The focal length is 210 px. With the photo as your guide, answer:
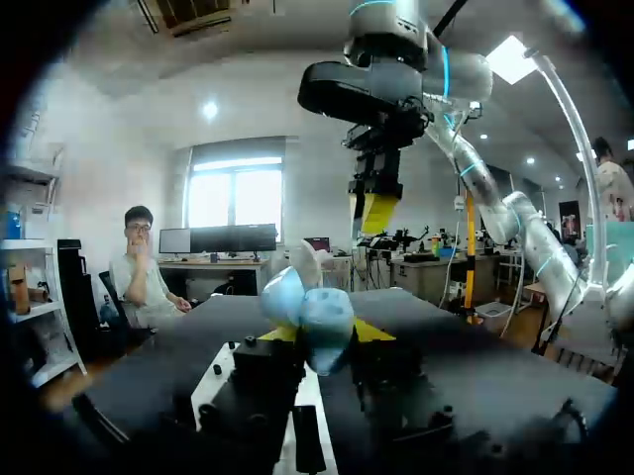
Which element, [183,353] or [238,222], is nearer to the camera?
[183,353]

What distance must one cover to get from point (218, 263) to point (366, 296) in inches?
68.90

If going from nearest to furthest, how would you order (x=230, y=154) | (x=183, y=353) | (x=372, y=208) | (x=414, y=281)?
1. (x=372, y=208)
2. (x=183, y=353)
3. (x=414, y=281)
4. (x=230, y=154)

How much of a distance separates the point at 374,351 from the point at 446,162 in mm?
3613

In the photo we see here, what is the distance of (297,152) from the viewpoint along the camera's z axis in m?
2.723

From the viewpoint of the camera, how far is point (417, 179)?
2.770 m

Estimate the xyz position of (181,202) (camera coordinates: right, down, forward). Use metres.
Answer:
(-2.106, -0.578, 2.472)

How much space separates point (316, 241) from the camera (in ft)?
8.112

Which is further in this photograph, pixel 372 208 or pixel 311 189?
pixel 311 189

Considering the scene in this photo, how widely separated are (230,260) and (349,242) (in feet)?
4.923

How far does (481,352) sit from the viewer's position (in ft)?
0.753

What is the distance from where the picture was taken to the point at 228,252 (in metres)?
2.276

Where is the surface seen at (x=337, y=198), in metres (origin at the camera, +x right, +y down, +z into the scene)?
(0.147, -0.585, 2.758)

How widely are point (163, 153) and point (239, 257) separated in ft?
6.754

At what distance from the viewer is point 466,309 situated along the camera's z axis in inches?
33.40

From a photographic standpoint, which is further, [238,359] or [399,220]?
[399,220]

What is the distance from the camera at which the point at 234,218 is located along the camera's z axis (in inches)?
105.15

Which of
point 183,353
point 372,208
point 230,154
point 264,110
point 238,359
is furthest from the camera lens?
point 230,154

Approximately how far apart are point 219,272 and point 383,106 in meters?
2.581

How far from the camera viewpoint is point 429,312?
1.505 ft

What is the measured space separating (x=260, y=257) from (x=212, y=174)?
1.538 metres

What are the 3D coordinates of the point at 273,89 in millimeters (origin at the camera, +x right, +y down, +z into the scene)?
(-560, -1632, 1741)

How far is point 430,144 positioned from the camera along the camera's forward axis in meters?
2.796
